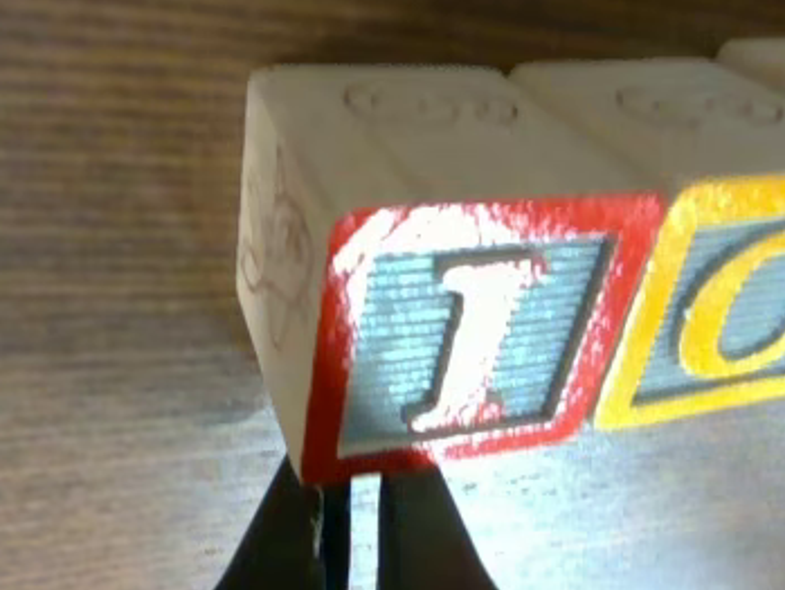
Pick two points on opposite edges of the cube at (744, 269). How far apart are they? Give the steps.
Real span ≈ 4.0 cm
Edges: (702, 62), (770, 397)
Span in pixels = √((770 - 702)² + (397 - 62)²) = 342 px
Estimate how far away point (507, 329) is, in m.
0.064
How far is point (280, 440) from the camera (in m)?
0.107
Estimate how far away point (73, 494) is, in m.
0.100
